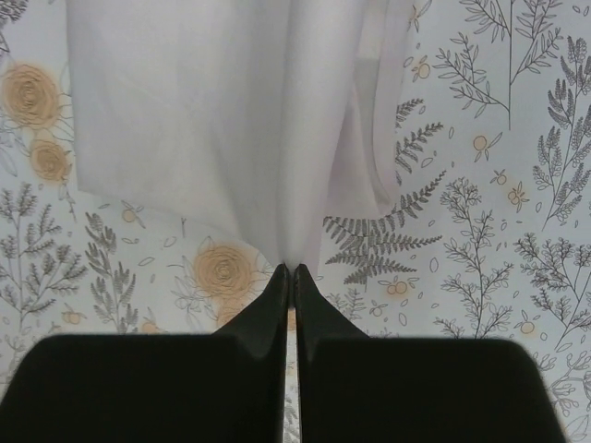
- farther from lens, the spot at (308,98) or the spot at (95,305): spot at (95,305)
- depth of the spot at (443,302) (centimeters): 25.0
- true distance the spot at (95,305) to the spot at (310,24) (centimeters): 24.6
- depth diff the spot at (142,246) - the spot at (117,181) (centimeters): 4.8
- the spot at (310,24)-to-spot at (441,249) depth gap (centimeters): 8.0
- range the spot at (117,181) to the spot at (142,246) (centimeters): 6.3
